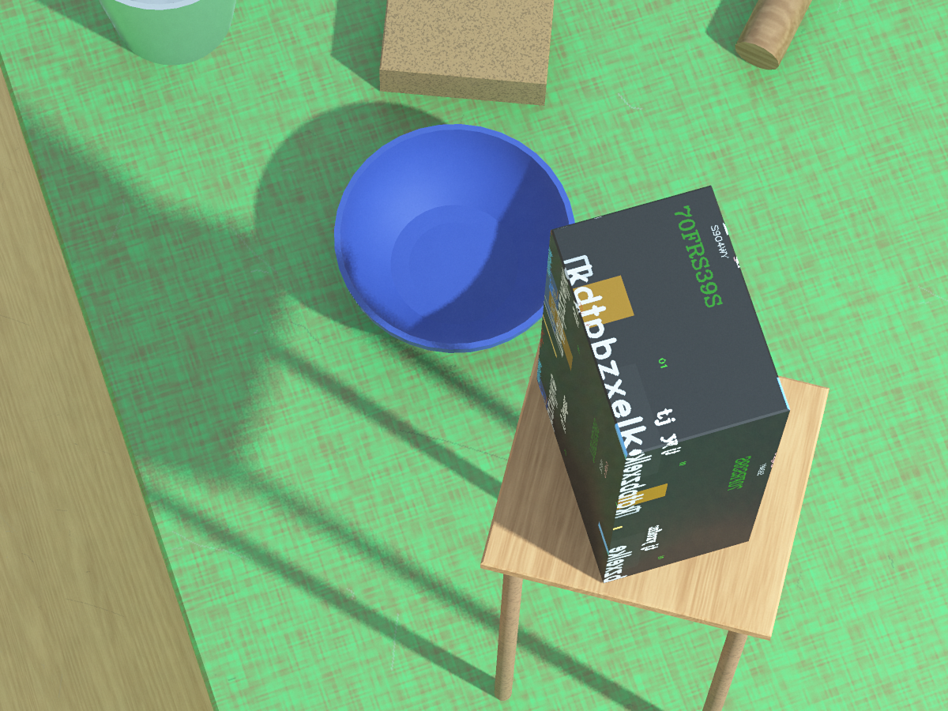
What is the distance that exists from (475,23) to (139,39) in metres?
0.171

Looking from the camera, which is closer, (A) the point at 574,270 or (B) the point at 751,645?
(A) the point at 574,270

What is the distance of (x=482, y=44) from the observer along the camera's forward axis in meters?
1.746

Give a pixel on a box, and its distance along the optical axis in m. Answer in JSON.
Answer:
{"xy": [658, 382], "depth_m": 1.262}

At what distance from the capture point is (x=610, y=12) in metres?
1.784

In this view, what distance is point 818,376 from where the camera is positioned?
172.0 cm

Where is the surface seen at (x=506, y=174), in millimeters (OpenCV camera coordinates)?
(17, -91, 1730)

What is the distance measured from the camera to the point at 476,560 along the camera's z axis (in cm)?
168.6

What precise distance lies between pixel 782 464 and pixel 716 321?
0.588ft

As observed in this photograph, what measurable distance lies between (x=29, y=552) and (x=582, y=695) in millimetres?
748

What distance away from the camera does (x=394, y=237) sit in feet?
5.693

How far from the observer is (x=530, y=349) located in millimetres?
1722

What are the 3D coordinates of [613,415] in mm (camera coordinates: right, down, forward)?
(51, 22, 1258)

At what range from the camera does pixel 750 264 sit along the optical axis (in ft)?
5.705

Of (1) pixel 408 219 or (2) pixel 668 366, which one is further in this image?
(1) pixel 408 219

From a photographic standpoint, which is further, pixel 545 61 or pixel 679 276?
pixel 545 61

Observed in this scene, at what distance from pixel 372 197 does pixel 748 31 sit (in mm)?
213

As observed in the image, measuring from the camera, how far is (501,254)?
1735 mm
